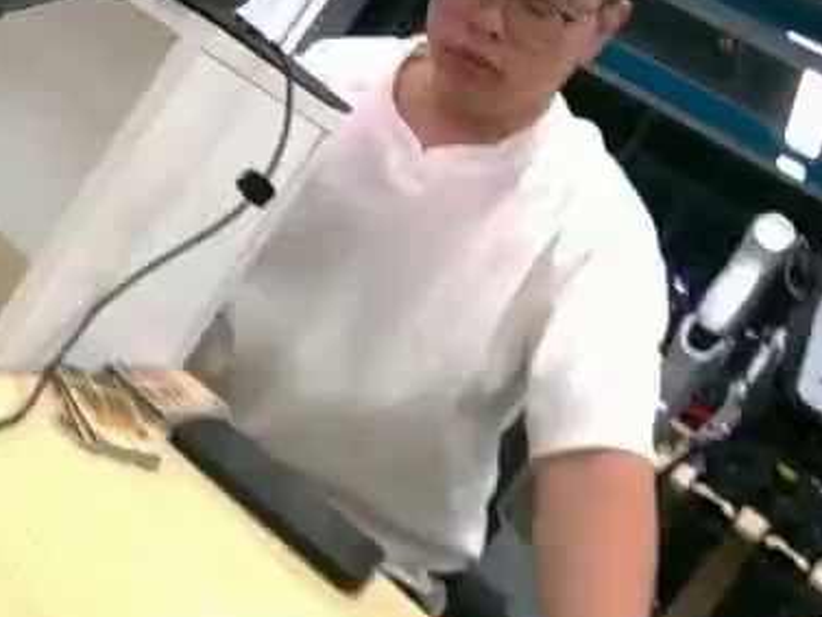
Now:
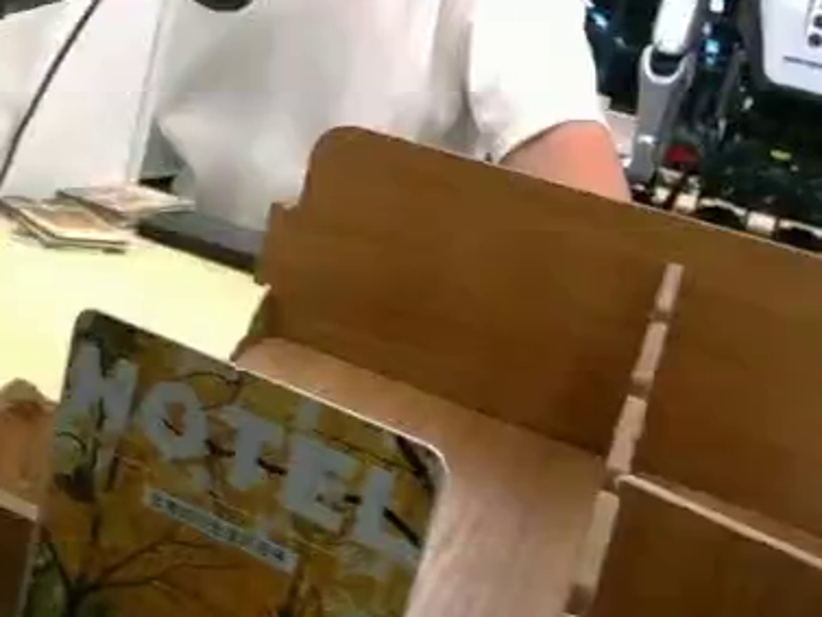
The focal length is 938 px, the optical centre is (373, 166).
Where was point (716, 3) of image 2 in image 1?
[769, 296]
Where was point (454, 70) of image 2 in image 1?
[520, 342]
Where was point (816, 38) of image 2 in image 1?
out of view
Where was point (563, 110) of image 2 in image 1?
[614, 439]
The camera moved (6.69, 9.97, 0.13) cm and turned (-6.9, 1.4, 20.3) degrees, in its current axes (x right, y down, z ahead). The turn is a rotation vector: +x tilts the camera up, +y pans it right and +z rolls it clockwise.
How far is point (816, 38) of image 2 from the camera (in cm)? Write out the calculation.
Match in image 1: out of view, so can't triangulate
Depth ≈ 195.2 cm
